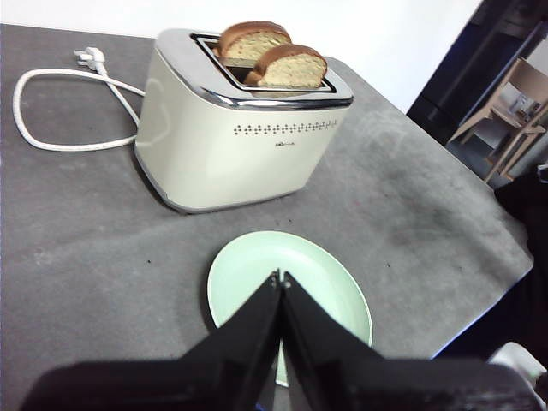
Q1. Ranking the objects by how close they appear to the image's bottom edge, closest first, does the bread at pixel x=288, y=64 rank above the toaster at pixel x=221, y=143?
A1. No.

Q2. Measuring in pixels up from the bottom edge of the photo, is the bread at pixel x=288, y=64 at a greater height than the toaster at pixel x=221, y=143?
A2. Yes.

